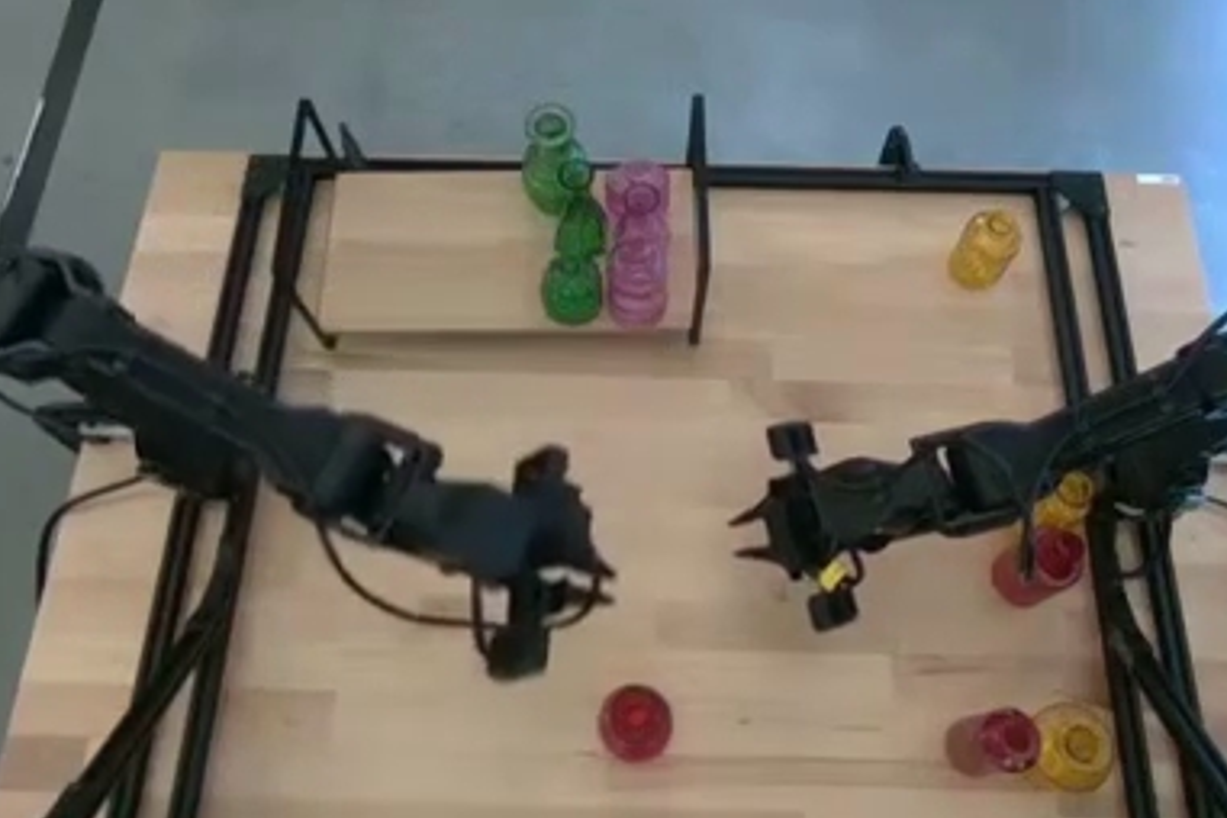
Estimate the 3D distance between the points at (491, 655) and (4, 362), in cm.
38.3
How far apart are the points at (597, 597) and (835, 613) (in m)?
0.209
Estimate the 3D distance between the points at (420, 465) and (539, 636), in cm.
15.4
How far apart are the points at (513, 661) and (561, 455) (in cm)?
16.7
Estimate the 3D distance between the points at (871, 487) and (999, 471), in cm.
10.2
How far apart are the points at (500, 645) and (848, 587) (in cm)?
32.1
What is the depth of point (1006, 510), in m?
0.789
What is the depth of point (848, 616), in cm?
88.7
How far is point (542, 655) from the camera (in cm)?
73.7
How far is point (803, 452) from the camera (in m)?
0.905
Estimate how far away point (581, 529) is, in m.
0.744
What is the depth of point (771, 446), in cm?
90.6
